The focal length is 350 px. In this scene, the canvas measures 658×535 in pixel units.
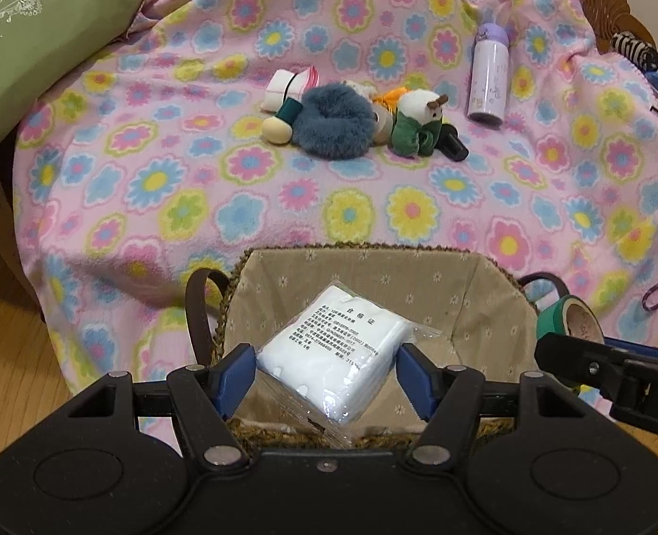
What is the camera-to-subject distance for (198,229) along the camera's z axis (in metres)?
0.306

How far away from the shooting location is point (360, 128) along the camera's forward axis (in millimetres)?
384

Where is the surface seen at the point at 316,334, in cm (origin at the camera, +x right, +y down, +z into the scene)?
(-0.5, 2.9, 15.0)

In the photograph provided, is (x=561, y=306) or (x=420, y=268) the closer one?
(x=561, y=306)

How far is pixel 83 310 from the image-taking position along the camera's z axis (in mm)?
300

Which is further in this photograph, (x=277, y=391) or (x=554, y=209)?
(x=554, y=209)

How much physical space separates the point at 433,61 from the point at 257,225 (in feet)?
1.428

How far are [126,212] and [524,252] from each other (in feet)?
1.350

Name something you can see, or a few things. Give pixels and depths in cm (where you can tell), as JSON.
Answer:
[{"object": "beige sponge", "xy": [278, 128], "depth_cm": 38.9}, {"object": "woven basket", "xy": [273, 287], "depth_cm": 30.9}, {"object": "tape roll", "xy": [567, 318], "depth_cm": 14.5}, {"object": "green pillow", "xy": [8, 50]}, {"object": "blue fluffy scrunchie", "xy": [337, 121], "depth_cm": 37.8}, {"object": "lilac bottle", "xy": [489, 78], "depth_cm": 47.8}]

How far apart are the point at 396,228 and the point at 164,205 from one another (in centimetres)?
22.7

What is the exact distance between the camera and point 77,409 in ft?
0.221

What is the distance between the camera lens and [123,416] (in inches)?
2.68

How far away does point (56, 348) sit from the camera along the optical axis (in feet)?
1.143

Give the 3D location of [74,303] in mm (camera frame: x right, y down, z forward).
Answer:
(-264, 37, 296)

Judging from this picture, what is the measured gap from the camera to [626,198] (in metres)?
0.313

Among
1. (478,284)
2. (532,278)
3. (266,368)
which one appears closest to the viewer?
(266,368)

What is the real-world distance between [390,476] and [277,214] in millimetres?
284

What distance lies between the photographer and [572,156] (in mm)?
411
